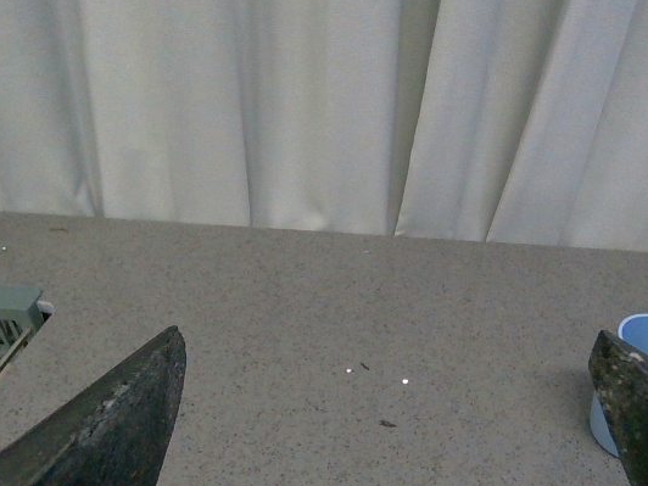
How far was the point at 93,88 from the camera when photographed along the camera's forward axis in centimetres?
57.6

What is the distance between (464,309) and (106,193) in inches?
18.91

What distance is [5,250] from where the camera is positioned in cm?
60.4

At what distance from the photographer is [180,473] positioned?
36.0 cm

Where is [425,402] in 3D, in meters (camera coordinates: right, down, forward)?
(0.090, 0.141, 0.424)

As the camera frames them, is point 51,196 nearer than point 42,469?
No

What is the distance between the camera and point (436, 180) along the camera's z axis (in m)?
0.61

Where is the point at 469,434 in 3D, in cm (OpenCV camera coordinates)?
(12.2, 16.0, 39.7)

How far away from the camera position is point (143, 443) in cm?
8.2

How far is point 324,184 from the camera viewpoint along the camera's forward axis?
2.080ft

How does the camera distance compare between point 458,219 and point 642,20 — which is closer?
point 642,20

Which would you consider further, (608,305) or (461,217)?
(461,217)

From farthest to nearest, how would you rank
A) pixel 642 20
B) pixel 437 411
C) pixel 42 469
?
pixel 642 20
pixel 437 411
pixel 42 469

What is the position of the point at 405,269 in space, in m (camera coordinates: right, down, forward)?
(0.100, 0.033, 0.596)

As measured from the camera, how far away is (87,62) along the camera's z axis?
0.56 m

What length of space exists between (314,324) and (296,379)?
3.03 inches

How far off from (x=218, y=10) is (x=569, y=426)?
532 mm

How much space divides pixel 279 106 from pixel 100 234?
286 millimetres

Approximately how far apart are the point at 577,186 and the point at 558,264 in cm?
10.2

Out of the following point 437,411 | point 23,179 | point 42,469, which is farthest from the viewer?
point 23,179

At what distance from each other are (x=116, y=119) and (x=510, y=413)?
542mm

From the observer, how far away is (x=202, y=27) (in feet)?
1.75

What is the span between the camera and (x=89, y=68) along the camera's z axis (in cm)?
56.5
